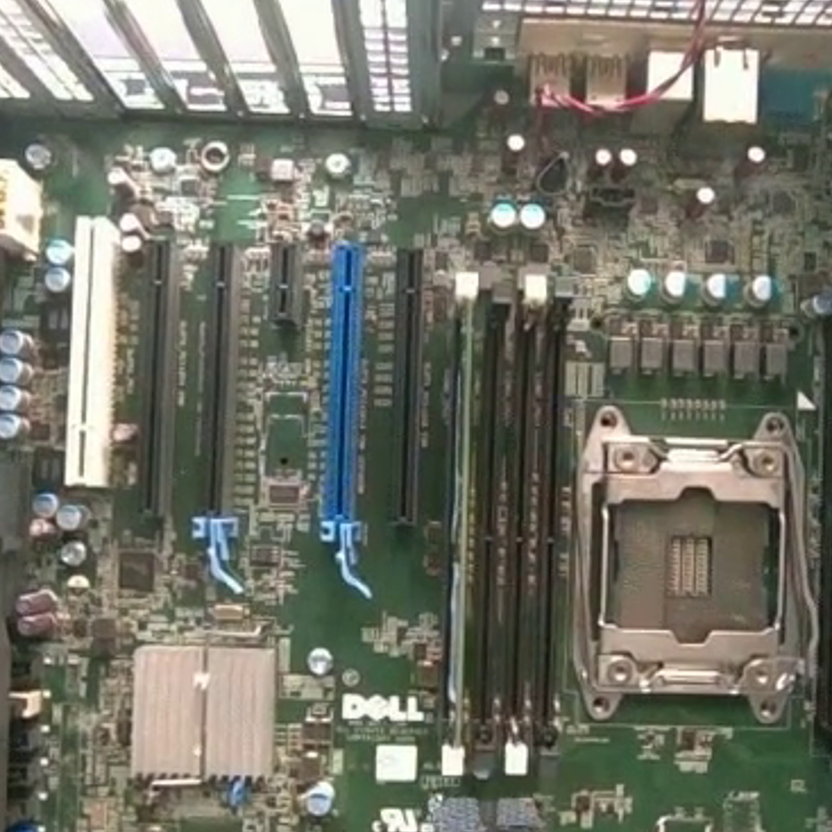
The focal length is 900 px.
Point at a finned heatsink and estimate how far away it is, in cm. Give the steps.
Pixel: (205, 715)
Edges: (132, 711), (275, 711)
Size in the image = 275 - 132 = 143 px
True size: about 4.5 cm
Distance = focal length * true size / size in the image = 900 * 4.5 / 143 = 28.3 cm
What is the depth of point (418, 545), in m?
0.301
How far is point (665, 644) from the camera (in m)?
0.295
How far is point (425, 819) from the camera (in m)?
0.298
